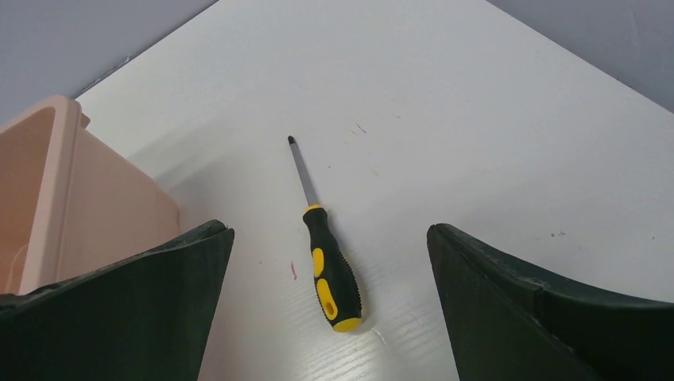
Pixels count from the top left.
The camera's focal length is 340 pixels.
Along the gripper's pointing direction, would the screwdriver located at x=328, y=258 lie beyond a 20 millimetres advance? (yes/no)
Yes.
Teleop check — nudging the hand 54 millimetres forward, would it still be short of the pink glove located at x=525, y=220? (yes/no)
Can't see any pink glove.
